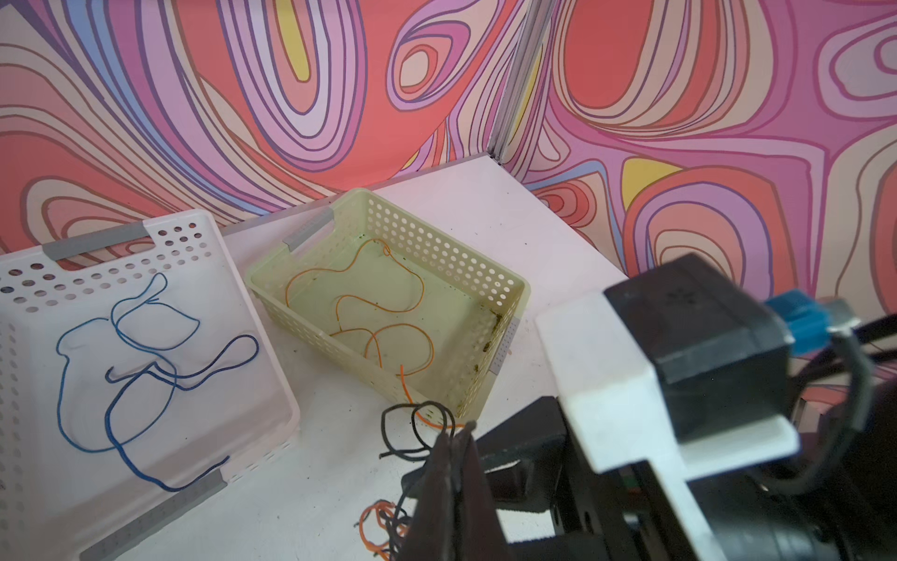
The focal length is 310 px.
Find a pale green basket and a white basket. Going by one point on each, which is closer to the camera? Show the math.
Pale green basket: pixel (468, 312), depth ≈ 48.0 cm
White basket: pixel (250, 400), depth ≈ 34.8 cm
Comparison: 34.8 < 48.0
Closer: white basket
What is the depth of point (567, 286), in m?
0.560
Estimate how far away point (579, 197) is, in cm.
70.1
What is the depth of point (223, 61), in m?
0.384
